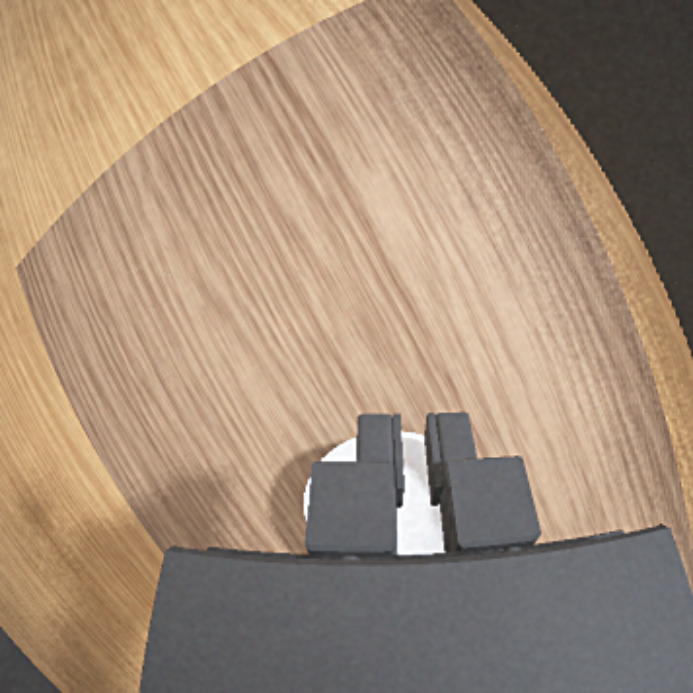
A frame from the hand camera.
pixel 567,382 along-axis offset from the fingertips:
0.078 m
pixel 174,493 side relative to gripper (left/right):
left
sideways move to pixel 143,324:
left by 0.165 m
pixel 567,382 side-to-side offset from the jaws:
right by 0.100 m
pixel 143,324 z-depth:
0.241 m
